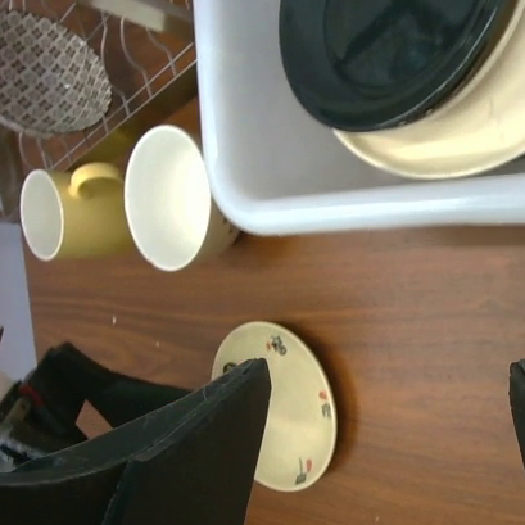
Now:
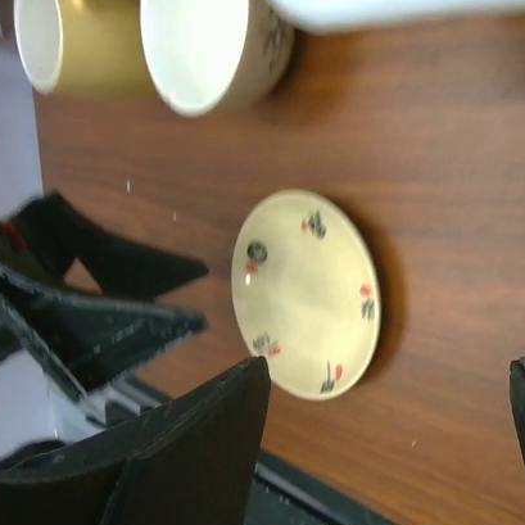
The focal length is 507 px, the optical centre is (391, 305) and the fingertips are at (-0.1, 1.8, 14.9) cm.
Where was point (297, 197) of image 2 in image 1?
[260, 325]
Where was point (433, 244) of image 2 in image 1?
[369, 354]
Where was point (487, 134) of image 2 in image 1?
[397, 269]
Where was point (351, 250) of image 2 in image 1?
[307, 364]
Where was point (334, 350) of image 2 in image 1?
[302, 447]
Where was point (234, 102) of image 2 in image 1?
[204, 260]
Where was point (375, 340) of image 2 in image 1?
[335, 435]
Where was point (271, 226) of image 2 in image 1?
[241, 348]
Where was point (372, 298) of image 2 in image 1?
[328, 401]
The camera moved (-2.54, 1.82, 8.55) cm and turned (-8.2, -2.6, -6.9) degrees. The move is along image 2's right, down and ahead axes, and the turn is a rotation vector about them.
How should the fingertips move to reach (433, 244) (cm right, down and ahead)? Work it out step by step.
Match in image 1: (369, 354)
Lens distortion: small
With the camera's turn undone = (369, 354) rotated by (8.2, 2.6, 6.9) degrees = (391, 280)
Parallax in x = 391 - 433 = -42 px
Pixels from centre = 391 - 391 = 0 px
Depth = (focal length × move right - pixels from centre × move ahead) / parallax = (507 × (-2.54) - 0 × 8.55) / (-42) = (-1287.78 - 0) / (-42) = -1287.78 / (-42) = 30.7 cm
Right of the camera = (x - centre x) × depth / focal length = (433 - 391) × 30.7 / 507 = 2.5 cm
Down from the camera = (y - centre y) × depth / focal length = (244 - 305) × 30.7 / 507 = -3.7 cm
Offset = (right, down, depth) - fingertips = (2.5, -3.7, 30.7) - (-0.1, 1.8, 14.9) = (2.6, -5.5, 15.8) cm
Between the fingers? no
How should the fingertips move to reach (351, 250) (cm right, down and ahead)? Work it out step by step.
Match in image 1: (307, 364)
Lens distortion: small
With the camera's turn undone = (307, 364) rotated by (8.2, 2.6, 6.9) degrees = (329, 282)
Parallax in y = 282 - 250 = 32 px
Pixels from centre = 282 - 305 = -23 px
Depth = (focal length × move down - pixels from centre × move ahead) / parallax = (507 × 1.82 - (-23) × 8.55) / 32 = (922.74 - (-196.65)) / 32 = 1119.39 / 32 = 35.0 cm
Right of the camera = (x - centre x) × depth / focal length = (351 - 391) × 35.0 / 507 = -2.8 cm
Down from the camera = (y - centre y) × depth / focal length = (250 - 305) × 35.0 / 507 = -3.8 cm
Offset = (right, down, depth) - fingertips = (-2.8, -3.8, 35.0) - (-0.1, 1.8, 14.9) = (-2.7, -5.6, 20.1) cm
Between the fingers? no
